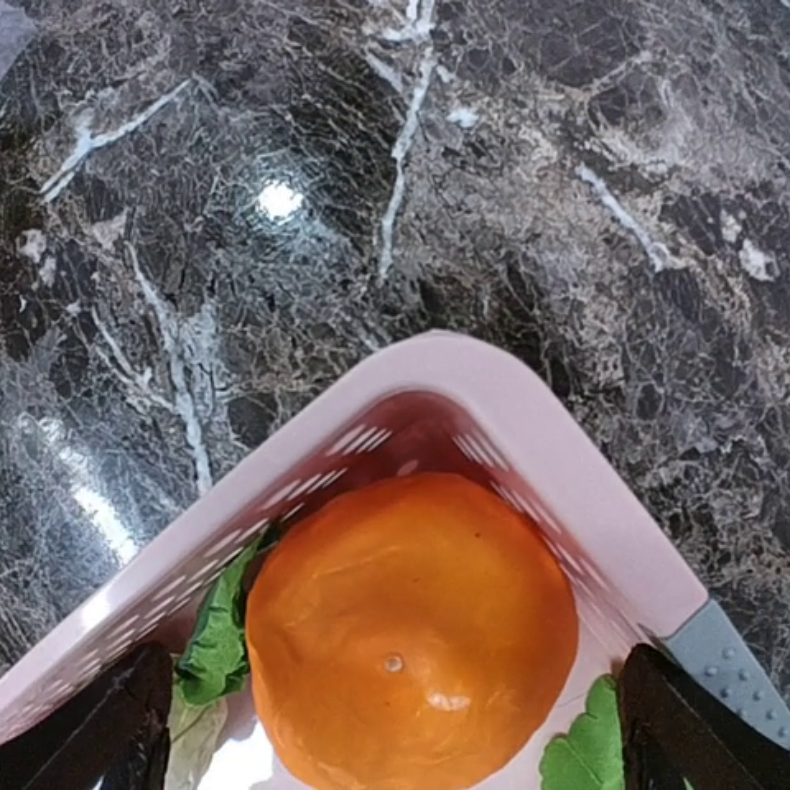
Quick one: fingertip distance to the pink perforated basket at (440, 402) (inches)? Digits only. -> 2
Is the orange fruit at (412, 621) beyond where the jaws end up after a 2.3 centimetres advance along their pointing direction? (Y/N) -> N
